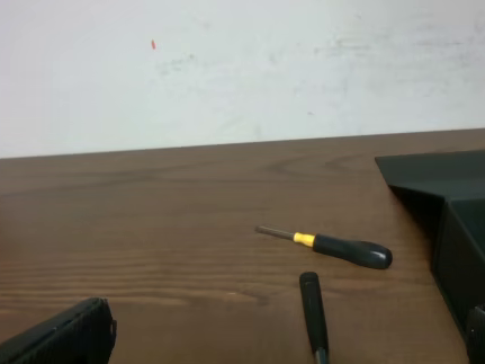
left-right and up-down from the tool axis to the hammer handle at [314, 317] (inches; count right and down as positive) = [+0.7, +5.8]
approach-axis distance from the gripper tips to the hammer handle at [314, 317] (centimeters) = 14.9
